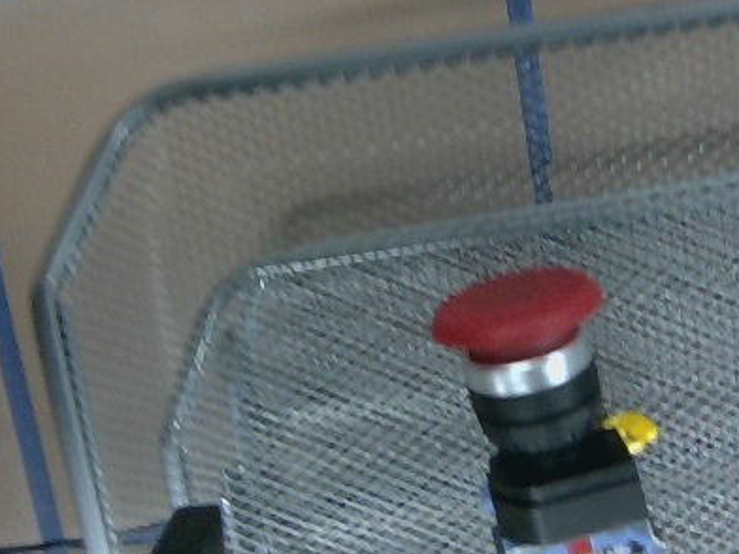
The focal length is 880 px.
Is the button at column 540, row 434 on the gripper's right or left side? right
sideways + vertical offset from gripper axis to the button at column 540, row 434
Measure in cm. 2.6 to the right and 3.0 down
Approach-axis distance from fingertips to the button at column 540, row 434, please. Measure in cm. 12.1
